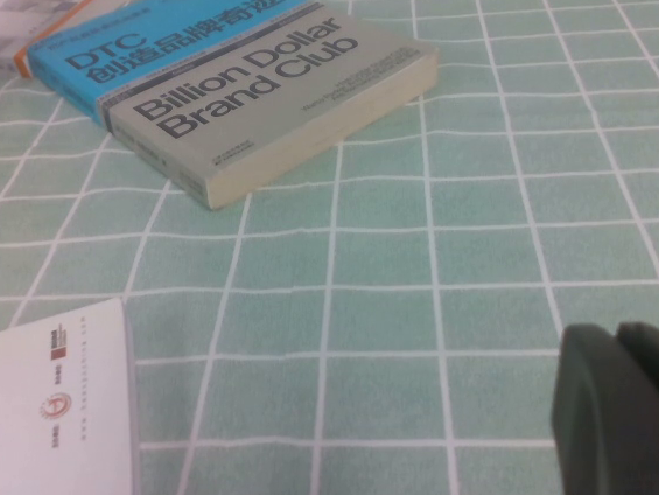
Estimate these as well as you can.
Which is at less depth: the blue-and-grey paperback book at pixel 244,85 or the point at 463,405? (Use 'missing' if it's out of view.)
The point at 463,405
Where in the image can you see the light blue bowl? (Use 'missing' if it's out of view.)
missing
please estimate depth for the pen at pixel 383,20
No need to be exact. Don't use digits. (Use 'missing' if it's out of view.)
missing
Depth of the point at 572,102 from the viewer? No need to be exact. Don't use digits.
Forty-two centimetres
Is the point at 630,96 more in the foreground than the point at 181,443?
No
